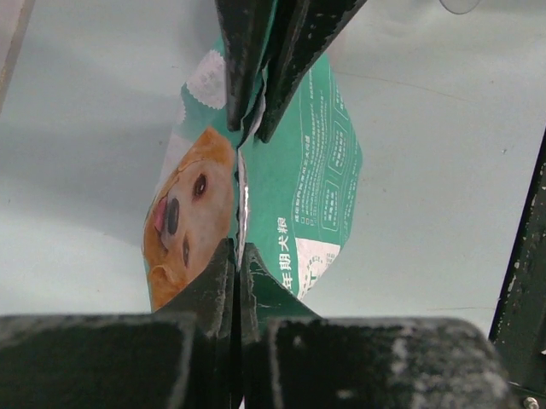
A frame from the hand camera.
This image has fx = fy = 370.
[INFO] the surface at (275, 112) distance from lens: 13.2cm
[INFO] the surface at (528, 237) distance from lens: 45.0cm
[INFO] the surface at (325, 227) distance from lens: 23.0cm
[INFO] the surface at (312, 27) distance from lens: 10.1cm
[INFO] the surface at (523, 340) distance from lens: 44.2cm
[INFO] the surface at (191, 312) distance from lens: 7.8cm
